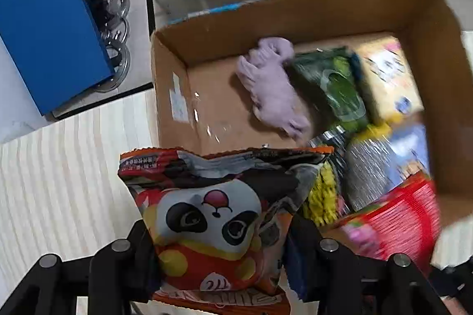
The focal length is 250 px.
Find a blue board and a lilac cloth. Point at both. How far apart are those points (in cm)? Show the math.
Blue board: pixel (51, 36), depth ≈ 55.5 cm
Lilac cloth: pixel (273, 89), depth ≈ 25.8 cm
Offset in the image plane ≈ 57.3 cm
Depth offset = 55.5 - 25.8 = 29.7 cm
Total distance = sqrt(offset in the image plane^2 + depth offset^2) = sqrt(57.3^2 + 29.7^2) = 64.5 cm
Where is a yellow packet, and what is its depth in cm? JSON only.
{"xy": [393, 81], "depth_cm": 23.3}
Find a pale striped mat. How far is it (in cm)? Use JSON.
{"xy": [64, 180], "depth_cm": 35.0}
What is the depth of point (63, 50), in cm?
58.4
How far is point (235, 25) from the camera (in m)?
0.236
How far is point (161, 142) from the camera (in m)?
0.211
